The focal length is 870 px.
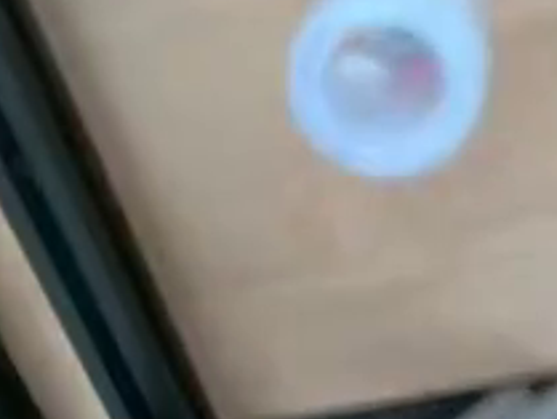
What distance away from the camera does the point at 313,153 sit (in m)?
0.23

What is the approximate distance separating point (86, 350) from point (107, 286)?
2.4 cm

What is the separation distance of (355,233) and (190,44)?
0.06m

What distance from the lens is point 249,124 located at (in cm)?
22.5

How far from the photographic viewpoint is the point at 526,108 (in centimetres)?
20.7

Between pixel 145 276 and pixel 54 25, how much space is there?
71mm

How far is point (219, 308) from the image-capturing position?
0.25 metres

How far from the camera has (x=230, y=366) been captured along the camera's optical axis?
10.14 inches

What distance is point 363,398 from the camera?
25.2cm

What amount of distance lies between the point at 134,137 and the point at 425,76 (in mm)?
106

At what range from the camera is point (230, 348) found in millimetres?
255

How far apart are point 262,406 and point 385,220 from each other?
74 mm

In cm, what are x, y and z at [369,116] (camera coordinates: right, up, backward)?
(1.6, 1.6, -15.6)

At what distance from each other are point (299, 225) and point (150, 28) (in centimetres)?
6.2

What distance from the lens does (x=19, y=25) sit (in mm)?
222

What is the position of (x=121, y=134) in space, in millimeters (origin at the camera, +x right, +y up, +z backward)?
(-42, 19, -235)

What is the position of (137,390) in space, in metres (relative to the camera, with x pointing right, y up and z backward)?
(-0.042, -0.054, -0.255)

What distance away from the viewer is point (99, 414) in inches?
10.85

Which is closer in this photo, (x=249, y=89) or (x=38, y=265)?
(x=249, y=89)

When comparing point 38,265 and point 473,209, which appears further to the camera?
point 38,265
